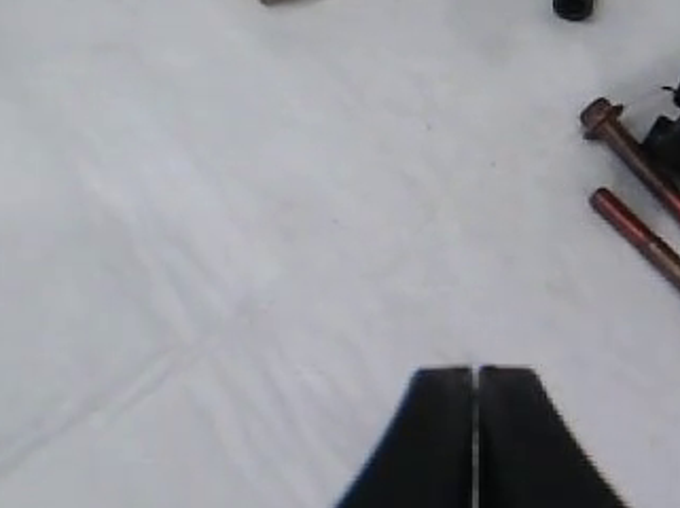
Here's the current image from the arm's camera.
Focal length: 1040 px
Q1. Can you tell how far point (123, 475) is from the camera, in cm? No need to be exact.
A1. That's 34 centimeters.

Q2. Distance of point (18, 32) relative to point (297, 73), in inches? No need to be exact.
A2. Somewhere around 4 inches.

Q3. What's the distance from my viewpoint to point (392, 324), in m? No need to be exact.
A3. 0.37 meters from the camera.

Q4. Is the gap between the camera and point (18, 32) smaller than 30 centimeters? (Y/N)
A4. N

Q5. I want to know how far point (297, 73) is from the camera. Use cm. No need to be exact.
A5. It's about 42 centimeters away.

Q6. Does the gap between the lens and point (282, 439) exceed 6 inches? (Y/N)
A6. Y

